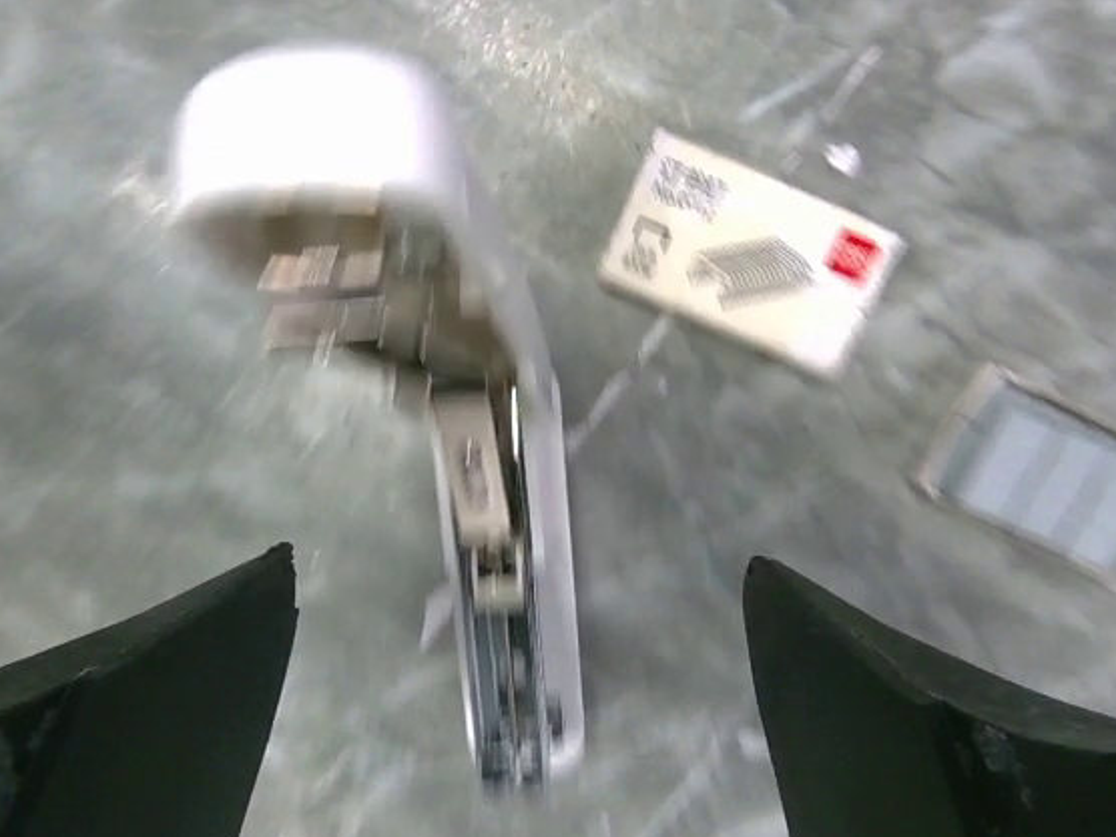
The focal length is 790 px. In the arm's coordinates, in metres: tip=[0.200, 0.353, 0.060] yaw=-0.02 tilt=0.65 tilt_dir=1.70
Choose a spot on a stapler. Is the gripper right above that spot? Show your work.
Stapler: at (326, 183)
Going straight down, the gripper lands at: (544, 512)
Offset right in the image ≈ -0.005 m
Offset up in the image ≈ 0.061 m
Image right, in the arm's axes = (cos(yaw), sin(yaw)) = (cos(-0.02), sin(-0.02)) = (1.000, -0.020)
Image up, in the arm's axes = (-sin(yaw), cos(yaw)) = (0.020, 1.000)
Move = offset right × image right + offset up × image up = -0.005 × (1.000, -0.020) + 0.061 × (0.020, 1.000) = (-0.004, 0.061) m
Target = tip + move = (0.200, 0.353) + (-0.004, 0.061) = (0.196, 0.414) m
Distance to move = √((-0.004)² + 0.061²) = 0.061 m
Lined up (within 0.02 m)? 0.061 ≥ 0.02, so no
